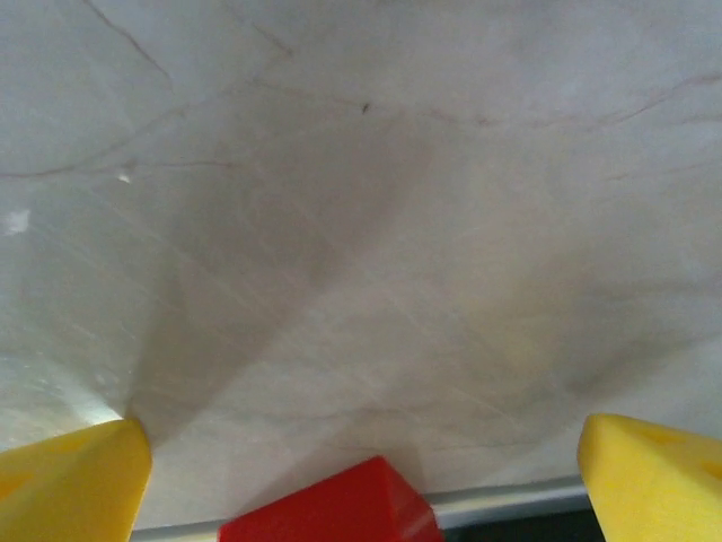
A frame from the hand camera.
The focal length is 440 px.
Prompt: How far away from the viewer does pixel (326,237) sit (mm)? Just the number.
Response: 72

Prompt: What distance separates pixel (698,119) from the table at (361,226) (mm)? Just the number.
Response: 54

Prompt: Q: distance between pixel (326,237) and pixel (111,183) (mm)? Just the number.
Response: 32

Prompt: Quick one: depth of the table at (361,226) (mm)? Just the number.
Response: 71

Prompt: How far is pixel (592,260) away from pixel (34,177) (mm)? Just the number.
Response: 90

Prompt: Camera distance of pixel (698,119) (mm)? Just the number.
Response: 67

